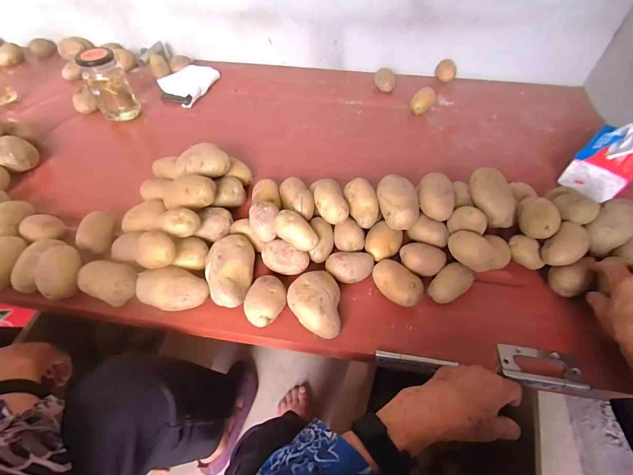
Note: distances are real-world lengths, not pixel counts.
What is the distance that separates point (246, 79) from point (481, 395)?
881 millimetres

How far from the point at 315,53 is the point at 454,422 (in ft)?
2.978

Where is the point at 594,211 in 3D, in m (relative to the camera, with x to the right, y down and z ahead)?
(0.399, -0.037, 0.451)

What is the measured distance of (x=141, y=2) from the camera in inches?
34.53

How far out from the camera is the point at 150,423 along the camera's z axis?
1.199 ft

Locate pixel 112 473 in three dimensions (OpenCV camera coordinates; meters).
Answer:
(-0.206, 0.240, 0.330)

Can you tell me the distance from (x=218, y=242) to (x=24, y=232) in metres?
0.315

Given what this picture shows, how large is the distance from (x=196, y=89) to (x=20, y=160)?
0.382 m

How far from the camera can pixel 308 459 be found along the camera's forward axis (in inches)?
10.83

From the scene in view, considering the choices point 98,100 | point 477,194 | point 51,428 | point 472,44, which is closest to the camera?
point 51,428

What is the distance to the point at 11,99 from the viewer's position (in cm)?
82.4

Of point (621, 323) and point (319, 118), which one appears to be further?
point (319, 118)

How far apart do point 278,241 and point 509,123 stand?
62.6 cm

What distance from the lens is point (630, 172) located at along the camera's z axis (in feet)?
1.747

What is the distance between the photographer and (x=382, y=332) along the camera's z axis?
1.425 ft

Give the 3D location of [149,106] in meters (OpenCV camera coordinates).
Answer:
(-0.394, -0.309, 0.807)

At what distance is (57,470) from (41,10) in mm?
1137

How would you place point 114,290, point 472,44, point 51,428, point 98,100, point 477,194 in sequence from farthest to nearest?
1. point 472,44
2. point 98,100
3. point 477,194
4. point 114,290
5. point 51,428

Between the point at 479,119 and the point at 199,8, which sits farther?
the point at 199,8

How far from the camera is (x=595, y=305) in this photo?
0.379 m

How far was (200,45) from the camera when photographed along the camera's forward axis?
926mm

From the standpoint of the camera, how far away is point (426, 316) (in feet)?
1.444

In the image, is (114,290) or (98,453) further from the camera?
(114,290)
